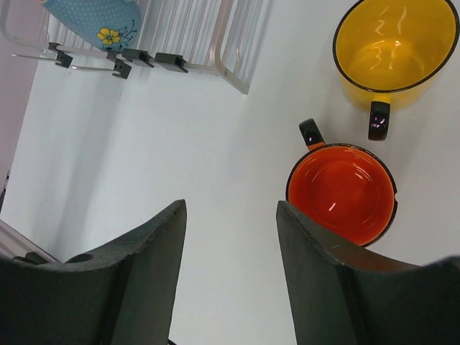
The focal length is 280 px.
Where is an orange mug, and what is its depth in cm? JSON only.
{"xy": [339, 183], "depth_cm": 29.5}
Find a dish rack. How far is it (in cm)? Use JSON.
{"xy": [205, 36], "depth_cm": 39.0}
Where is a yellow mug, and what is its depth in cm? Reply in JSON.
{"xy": [393, 43], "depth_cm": 27.7}
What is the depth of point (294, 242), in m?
0.108
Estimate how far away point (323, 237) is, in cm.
9.3
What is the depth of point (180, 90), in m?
0.405
